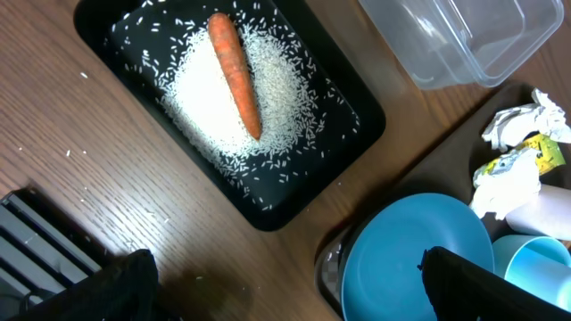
[request] During a left-to-right gripper sweep in the camera's view, is the carrot reached after or before the gripper's present spot?
[reply] Before.
[request] When the gripper slides sideways to push the carrot, which side of the gripper leads, left or right, from the camera's view?
[reply] Left.
